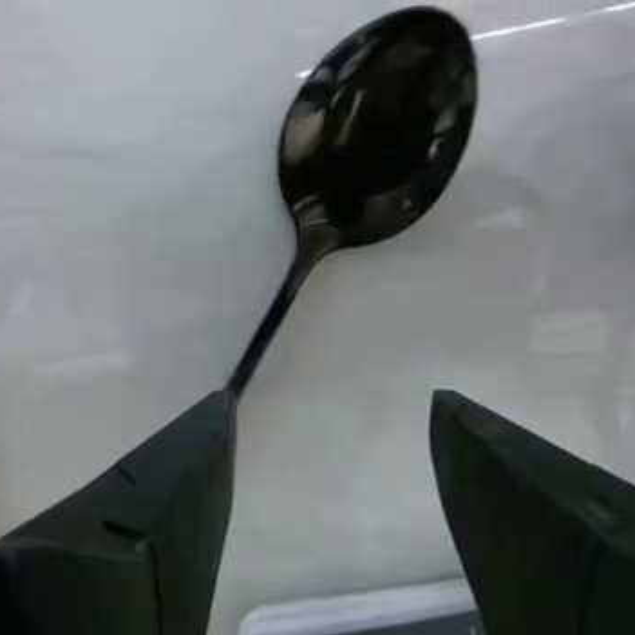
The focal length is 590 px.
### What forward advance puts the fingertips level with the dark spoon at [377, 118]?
3.8 cm

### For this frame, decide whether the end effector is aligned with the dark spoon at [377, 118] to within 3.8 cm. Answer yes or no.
No

